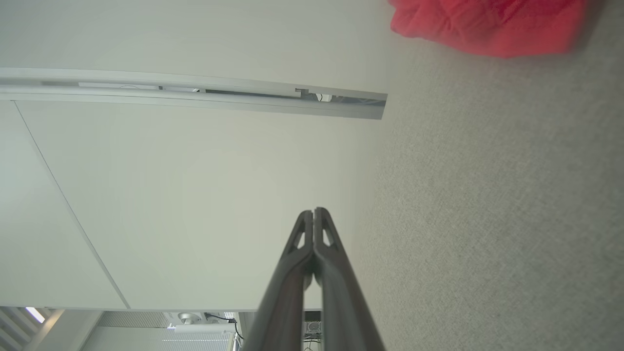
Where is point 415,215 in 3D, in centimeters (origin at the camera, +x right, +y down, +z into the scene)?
(10.7, 4.1, 24.7)

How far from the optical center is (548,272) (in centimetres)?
11.5

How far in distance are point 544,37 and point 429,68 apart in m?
0.15

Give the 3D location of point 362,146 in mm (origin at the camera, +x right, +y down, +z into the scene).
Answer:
(148, -83, 693)

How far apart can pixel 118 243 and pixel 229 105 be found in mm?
649

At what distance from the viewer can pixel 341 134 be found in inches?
26.20

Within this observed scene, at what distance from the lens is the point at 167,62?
0.55m

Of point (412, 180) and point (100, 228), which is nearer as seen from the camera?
point (412, 180)

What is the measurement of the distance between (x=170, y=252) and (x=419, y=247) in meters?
0.91

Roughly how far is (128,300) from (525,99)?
1.36 m

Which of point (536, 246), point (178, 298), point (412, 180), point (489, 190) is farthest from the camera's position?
point (178, 298)

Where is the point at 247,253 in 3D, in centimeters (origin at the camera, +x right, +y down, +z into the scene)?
(-23.4, 28.7, 89.3)

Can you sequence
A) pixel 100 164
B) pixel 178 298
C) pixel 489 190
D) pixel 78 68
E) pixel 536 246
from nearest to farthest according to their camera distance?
1. pixel 536 246
2. pixel 489 190
3. pixel 78 68
4. pixel 100 164
5. pixel 178 298

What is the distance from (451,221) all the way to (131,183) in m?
0.82

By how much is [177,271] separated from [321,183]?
666mm

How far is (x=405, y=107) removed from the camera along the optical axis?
301 mm

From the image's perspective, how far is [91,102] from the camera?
57.1 cm

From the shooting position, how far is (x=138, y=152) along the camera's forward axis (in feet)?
2.16

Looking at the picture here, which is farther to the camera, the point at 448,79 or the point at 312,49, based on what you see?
the point at 312,49

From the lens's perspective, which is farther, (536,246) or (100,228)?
(100,228)

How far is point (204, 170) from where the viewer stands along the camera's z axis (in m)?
0.69

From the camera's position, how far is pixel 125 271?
35.08 inches

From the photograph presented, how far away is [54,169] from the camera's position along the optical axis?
667mm
